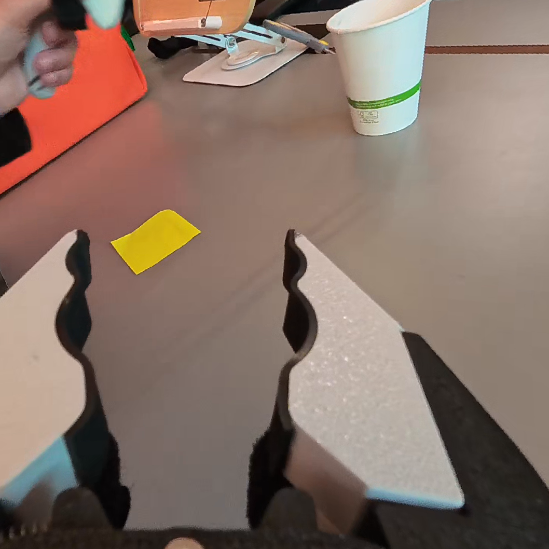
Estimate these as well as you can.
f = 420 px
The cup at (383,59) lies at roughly 404 millimeters from the camera.
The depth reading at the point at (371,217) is 374 millimeters.
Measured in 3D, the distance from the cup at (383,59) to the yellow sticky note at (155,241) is 271 millimeters.
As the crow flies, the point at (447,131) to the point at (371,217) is 137 millimeters.
